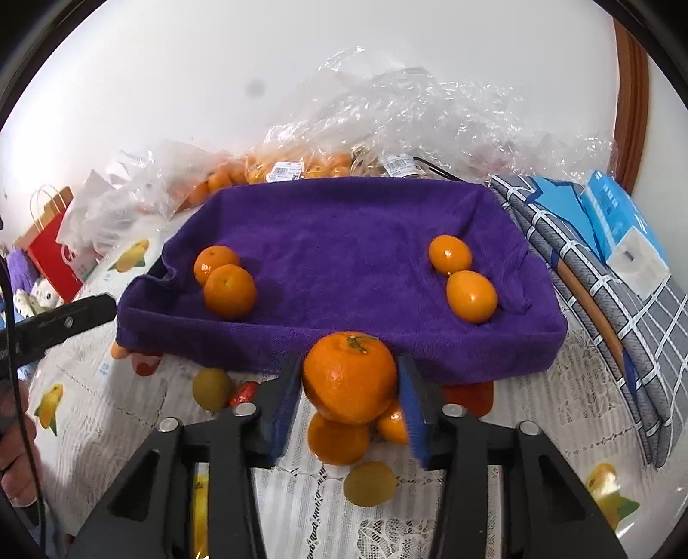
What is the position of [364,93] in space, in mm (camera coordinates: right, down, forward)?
(24, -301, 317)

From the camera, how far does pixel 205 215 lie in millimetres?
263

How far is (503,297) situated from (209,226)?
299 millimetres

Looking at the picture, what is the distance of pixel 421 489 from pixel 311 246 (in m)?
0.211

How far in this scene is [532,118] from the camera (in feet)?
0.975

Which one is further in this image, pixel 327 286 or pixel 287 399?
pixel 327 286

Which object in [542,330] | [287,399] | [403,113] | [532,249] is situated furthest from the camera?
[403,113]

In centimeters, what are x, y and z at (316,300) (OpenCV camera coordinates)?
(-2.4, 0.6, 19.5)

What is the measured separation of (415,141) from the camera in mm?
316

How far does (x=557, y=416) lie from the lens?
0.116m

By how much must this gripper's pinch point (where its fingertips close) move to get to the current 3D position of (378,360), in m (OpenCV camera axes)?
(0.011, -0.009, -0.027)

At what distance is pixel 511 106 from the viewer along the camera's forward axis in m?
0.288

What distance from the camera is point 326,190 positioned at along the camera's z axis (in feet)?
0.917

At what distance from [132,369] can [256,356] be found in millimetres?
131

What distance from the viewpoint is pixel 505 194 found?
22.4 centimetres

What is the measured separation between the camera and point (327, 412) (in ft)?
0.322

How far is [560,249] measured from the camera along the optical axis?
0.167 m

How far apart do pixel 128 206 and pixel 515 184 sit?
0.499 meters

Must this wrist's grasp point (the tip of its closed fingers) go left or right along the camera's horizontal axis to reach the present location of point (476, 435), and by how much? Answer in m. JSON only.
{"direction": "right", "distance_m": 0.036}

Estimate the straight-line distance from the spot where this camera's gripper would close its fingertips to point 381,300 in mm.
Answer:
71

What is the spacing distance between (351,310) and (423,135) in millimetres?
290

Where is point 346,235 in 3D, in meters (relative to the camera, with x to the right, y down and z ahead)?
(-0.002, -0.055, 0.250)

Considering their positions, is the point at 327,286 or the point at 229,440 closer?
the point at 229,440

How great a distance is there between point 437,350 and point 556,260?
0.506 ft

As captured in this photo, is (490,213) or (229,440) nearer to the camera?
(229,440)

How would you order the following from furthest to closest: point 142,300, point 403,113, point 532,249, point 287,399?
point 403,113, point 532,249, point 142,300, point 287,399

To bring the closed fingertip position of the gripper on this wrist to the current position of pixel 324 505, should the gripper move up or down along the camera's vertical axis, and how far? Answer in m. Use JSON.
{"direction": "down", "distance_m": 0.073}
